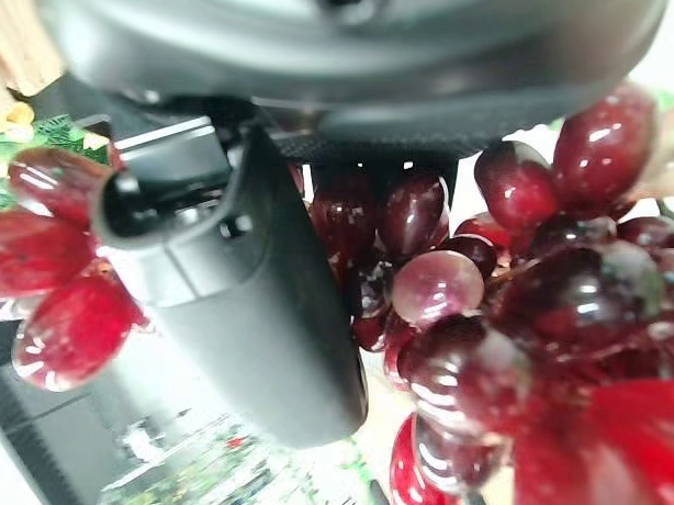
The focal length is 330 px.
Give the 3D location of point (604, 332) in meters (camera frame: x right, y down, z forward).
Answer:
(0.050, 0.015, 0.061)

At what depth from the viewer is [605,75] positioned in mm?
51

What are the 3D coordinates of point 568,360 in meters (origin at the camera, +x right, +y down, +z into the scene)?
(0.045, 0.021, 0.064)

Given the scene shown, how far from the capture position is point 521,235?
96 millimetres

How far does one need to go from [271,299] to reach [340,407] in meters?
0.046

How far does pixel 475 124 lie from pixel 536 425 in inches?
2.24

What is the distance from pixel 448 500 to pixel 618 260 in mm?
74

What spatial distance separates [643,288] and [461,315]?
0.033 m

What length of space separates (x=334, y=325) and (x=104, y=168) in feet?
0.350

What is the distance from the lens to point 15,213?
10.7 centimetres

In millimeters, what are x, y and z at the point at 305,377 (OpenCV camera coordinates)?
(-7, 29, 75)

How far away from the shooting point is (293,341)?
0.223 ft

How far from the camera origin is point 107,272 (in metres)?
0.116

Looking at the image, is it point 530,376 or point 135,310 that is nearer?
point 530,376

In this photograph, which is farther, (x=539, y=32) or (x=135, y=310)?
(x=135, y=310)

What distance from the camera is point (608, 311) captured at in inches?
2.37

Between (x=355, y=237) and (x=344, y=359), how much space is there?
0.035 m

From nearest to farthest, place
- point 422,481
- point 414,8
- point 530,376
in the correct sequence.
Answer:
point 414,8, point 530,376, point 422,481

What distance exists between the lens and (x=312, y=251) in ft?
0.225

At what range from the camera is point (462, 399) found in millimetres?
64

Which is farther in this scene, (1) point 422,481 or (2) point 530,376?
(1) point 422,481

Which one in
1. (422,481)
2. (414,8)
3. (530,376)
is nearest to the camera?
(414,8)

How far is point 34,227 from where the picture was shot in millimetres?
103
